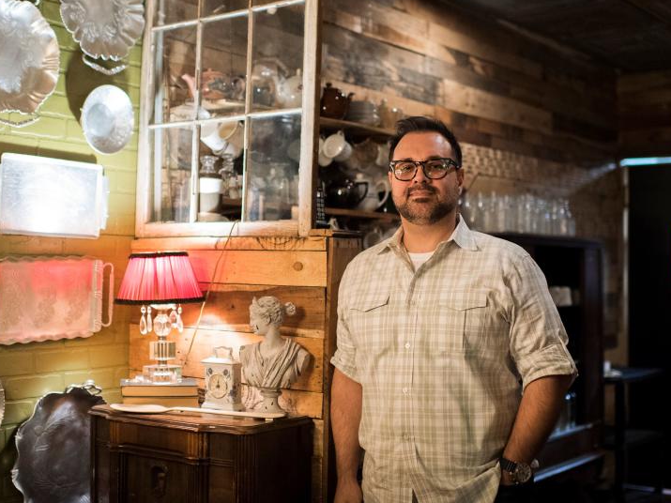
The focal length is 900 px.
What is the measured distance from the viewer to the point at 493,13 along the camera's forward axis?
544 cm

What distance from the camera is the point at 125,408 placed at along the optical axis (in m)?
3.26

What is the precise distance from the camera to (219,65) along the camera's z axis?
3.75 m

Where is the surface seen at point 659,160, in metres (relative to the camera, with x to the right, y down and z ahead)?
(2.41, -0.67, 6.81)

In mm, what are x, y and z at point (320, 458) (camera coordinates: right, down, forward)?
(-55, 753, 3266)

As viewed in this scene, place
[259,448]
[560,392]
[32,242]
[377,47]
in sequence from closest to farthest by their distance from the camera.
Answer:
[560,392], [259,448], [32,242], [377,47]

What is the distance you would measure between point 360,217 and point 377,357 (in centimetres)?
152

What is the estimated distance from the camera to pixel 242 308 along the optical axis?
139 inches

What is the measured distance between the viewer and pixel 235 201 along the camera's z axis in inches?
146

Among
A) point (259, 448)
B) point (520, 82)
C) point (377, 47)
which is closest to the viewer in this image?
point (259, 448)

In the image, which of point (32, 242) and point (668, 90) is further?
point (668, 90)

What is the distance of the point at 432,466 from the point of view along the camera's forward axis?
2392mm

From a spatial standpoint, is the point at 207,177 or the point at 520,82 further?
the point at 520,82

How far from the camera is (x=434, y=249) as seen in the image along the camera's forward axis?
2.57 meters

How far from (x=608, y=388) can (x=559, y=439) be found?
3.56 ft

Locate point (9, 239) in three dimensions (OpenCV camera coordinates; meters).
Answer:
(-1.27, -0.05, 3.48)

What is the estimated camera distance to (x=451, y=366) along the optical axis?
7.90 feet

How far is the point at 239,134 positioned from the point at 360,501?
1657 millimetres

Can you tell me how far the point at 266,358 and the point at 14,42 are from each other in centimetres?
155

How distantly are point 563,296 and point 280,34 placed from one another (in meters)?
2.34

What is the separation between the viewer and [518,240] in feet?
14.8

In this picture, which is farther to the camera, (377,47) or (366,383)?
(377,47)

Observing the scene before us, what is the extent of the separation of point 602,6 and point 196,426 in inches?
141
